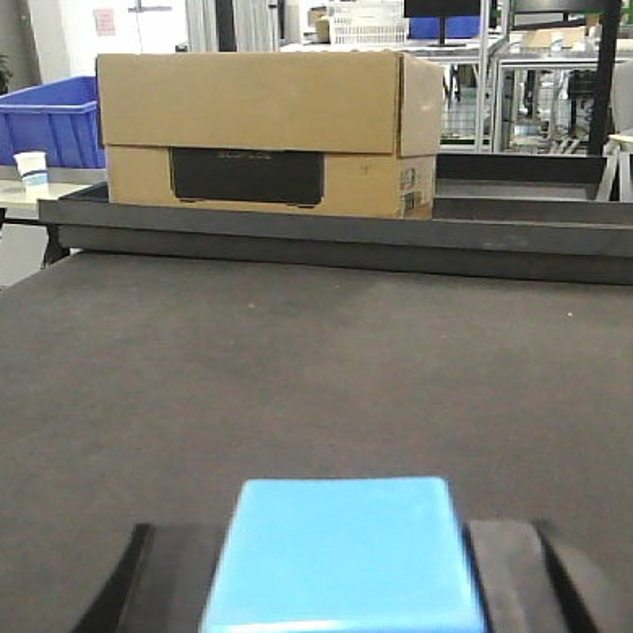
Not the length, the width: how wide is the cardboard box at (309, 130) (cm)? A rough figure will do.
Close to 21 cm.

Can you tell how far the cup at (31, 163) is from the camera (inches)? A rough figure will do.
It's 71 in away.

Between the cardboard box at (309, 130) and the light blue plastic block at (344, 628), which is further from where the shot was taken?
The cardboard box is the more distant one.

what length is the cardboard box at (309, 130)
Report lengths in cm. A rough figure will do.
Maybe 50 cm.

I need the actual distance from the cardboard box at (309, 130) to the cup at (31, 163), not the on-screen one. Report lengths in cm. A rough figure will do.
About 95 cm apart.

